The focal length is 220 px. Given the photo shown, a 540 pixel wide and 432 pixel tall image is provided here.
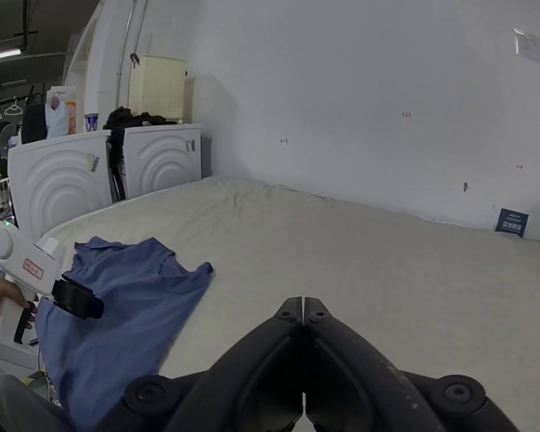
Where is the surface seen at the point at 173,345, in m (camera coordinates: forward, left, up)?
(0.311, 0.165, -0.211)

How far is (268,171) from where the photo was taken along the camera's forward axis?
1.34m

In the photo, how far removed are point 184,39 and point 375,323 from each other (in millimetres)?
2309

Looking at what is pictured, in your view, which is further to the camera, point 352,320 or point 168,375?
point 352,320

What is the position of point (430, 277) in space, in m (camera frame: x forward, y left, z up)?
(0.441, -0.391, -0.161)

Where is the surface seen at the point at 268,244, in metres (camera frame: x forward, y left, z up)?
(0.622, 0.006, -0.079)

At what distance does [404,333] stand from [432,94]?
975 millimetres

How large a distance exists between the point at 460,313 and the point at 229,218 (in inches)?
28.81

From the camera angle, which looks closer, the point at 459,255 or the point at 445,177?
the point at 459,255

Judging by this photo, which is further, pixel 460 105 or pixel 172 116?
pixel 172 116

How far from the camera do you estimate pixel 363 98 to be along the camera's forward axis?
0.90 m

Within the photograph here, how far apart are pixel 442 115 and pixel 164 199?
130.7cm

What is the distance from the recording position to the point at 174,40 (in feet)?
5.14

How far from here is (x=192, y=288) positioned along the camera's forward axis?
17.43 inches

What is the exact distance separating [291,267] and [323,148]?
0.78 meters

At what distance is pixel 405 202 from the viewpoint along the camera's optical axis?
926 millimetres

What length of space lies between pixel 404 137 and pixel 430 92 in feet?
0.83

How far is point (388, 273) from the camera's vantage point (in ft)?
1.57

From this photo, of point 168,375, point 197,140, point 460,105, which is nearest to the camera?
point 168,375

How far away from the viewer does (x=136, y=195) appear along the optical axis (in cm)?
114.0

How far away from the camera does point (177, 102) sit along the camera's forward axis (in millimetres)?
1438

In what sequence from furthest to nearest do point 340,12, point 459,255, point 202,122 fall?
point 202,122 → point 340,12 → point 459,255

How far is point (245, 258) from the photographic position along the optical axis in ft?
1.83
